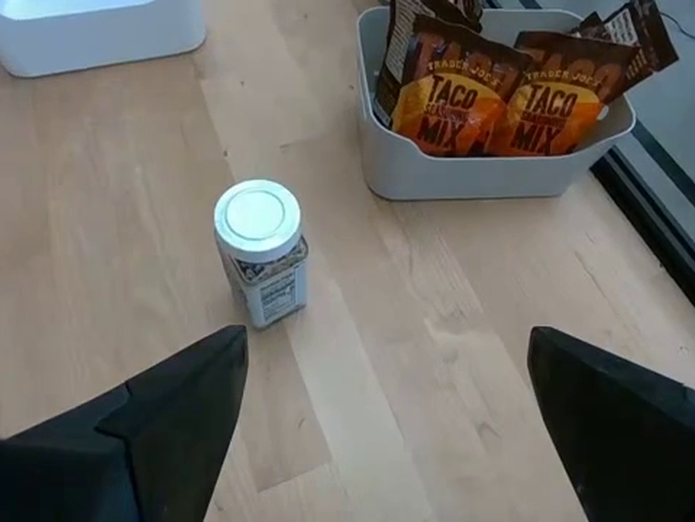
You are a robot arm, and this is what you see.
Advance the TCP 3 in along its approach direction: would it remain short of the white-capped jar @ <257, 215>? Yes.
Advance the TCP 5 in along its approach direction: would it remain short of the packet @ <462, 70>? Yes.
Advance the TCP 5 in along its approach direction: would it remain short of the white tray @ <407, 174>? Yes.
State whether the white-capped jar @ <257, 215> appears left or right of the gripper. left
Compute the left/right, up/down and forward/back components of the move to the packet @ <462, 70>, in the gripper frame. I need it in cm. 6.9 right, 6.7 up, 24.5 forward
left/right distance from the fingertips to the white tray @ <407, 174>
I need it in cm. 3.5 right
